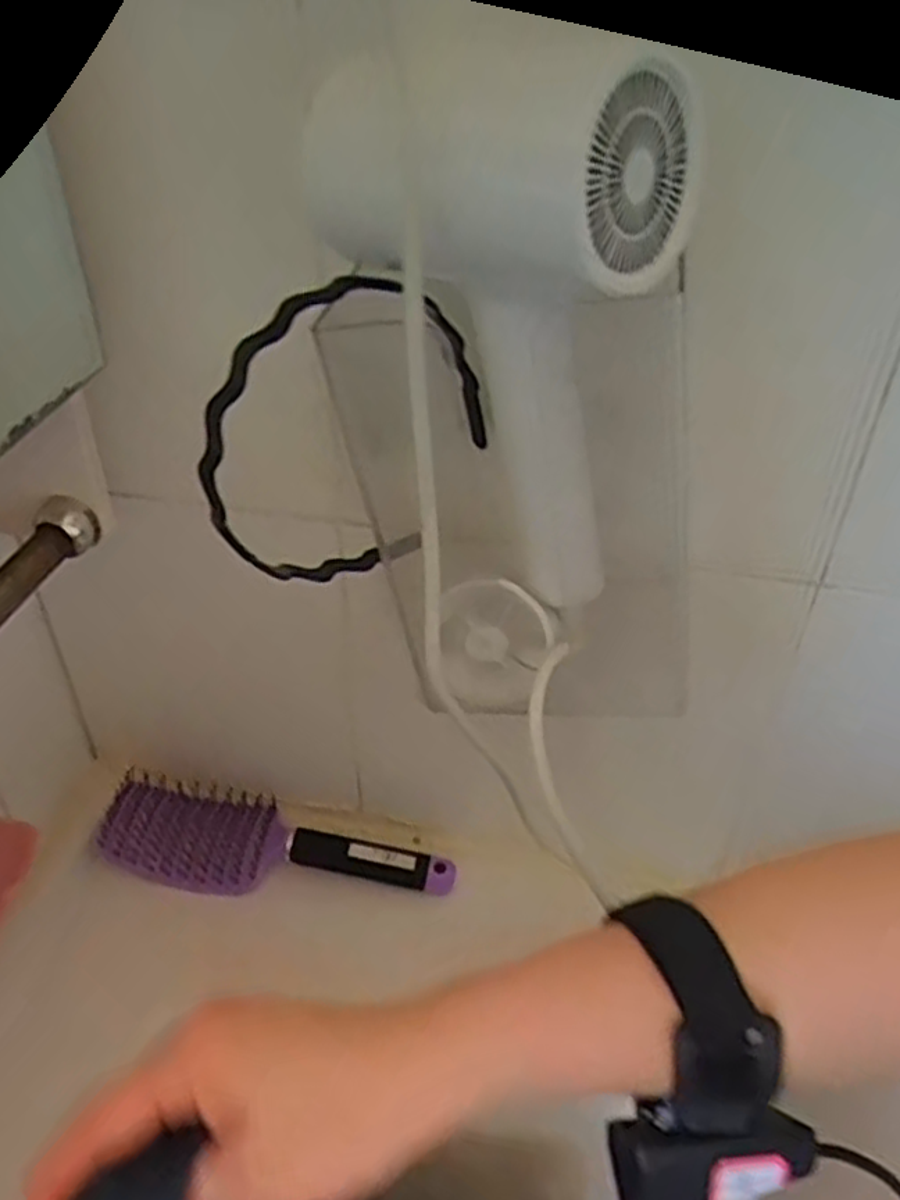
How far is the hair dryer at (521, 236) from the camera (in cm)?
34.0
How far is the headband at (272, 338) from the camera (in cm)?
37.6
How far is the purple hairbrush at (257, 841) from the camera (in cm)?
63.0
